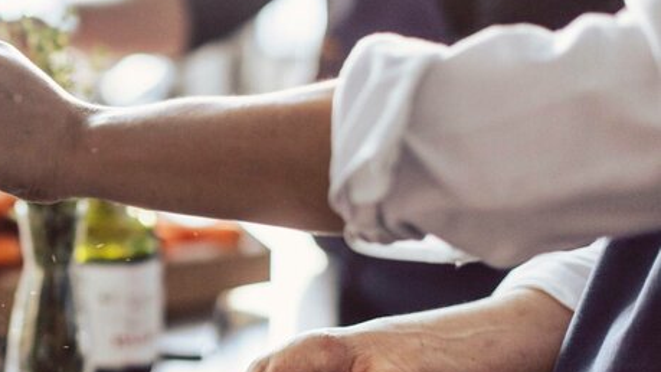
the shirt cuff at (373, 130) vs the glass jar at (51, 341), which is further away
Options: the shirt cuff | the glass jar

the glass jar

